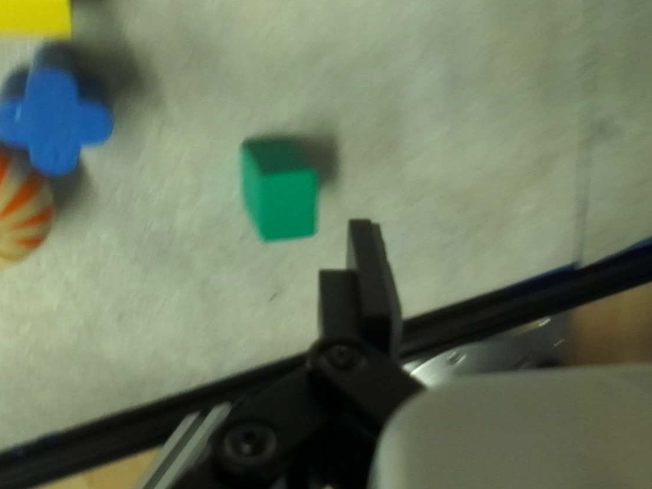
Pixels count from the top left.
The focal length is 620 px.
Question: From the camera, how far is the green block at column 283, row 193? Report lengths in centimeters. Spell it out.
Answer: Twenty-nine centimetres

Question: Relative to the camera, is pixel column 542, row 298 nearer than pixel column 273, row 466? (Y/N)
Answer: N

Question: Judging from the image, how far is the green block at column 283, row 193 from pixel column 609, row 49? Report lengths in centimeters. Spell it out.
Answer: Twenty-one centimetres

